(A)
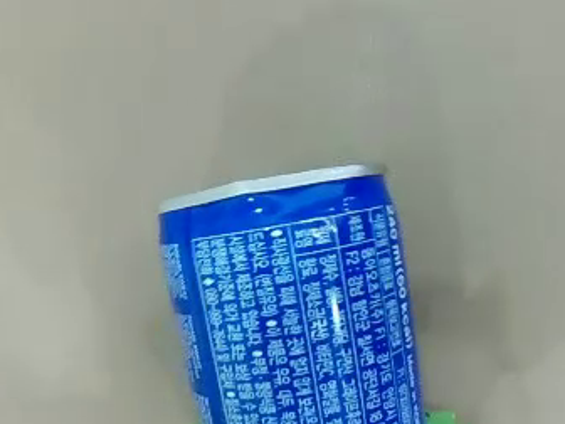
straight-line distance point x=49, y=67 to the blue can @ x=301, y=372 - 0.106m
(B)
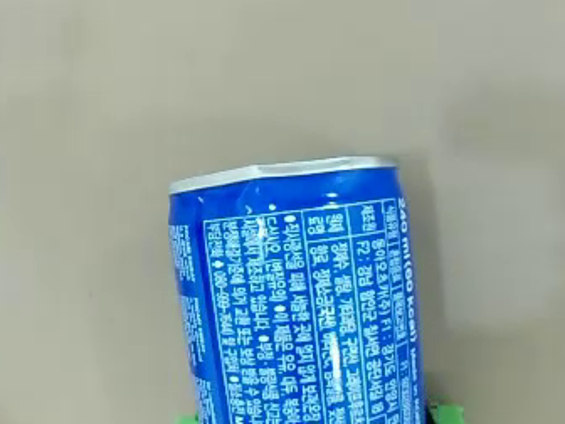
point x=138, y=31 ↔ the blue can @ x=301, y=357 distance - 0.115m
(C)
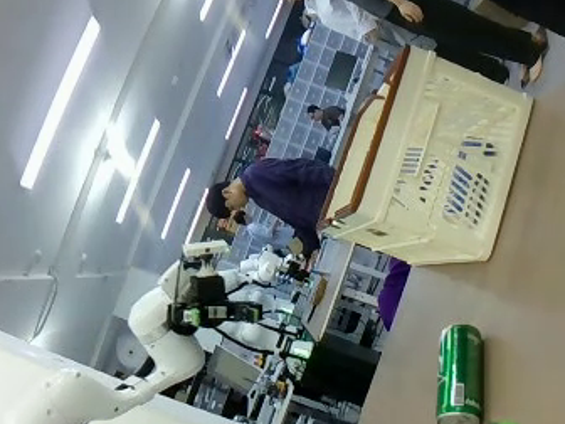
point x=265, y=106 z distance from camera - 5.225m
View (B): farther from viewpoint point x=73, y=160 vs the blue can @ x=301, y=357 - Point x=73, y=160
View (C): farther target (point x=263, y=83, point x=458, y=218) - Point x=263, y=83
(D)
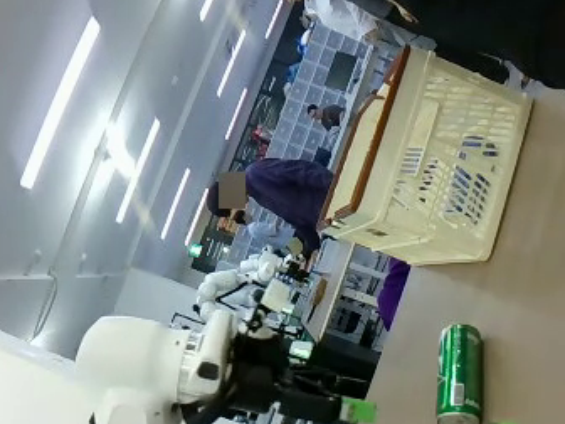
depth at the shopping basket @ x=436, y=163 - 0.765m
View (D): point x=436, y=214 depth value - 0.761m
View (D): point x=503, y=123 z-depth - 0.787m
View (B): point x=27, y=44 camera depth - 0.193m
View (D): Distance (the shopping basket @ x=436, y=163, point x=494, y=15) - 0.320m
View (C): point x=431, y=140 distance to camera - 0.772m
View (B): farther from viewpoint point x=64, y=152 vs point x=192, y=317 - Point x=64, y=152
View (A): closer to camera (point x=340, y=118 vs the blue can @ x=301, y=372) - The blue can @ x=301, y=372
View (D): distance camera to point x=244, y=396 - 0.609m
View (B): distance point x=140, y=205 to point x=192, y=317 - 0.071m
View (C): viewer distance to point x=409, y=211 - 0.760m
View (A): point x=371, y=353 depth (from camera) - 0.103m
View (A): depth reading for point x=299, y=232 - 0.100m
